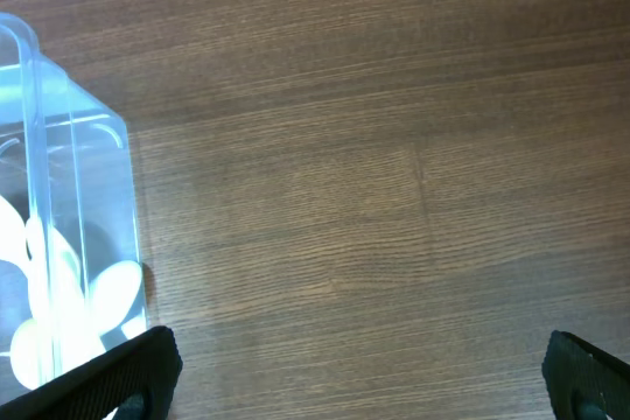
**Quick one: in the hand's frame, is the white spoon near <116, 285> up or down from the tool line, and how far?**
down: 8.1 cm

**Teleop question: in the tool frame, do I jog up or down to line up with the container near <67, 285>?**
down

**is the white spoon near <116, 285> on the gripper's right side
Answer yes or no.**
no

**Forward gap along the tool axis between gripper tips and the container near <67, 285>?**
12.7 cm

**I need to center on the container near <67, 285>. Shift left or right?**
left

